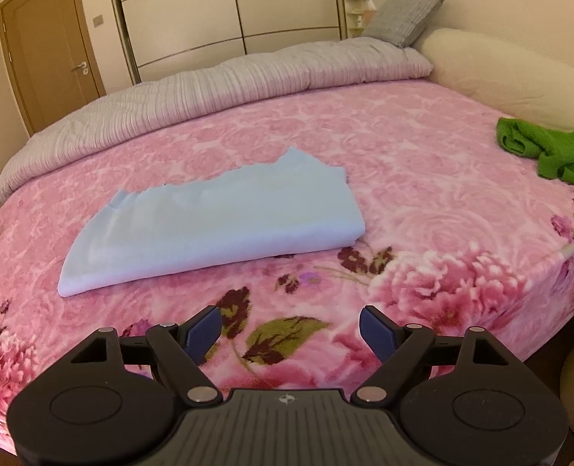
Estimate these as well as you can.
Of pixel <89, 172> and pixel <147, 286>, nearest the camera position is pixel <147, 286>.
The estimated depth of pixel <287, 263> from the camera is 13 inches.
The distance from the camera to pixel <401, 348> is 3 inches.
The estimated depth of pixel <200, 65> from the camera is 71 inches.
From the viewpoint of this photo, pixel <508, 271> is 10 inches away.
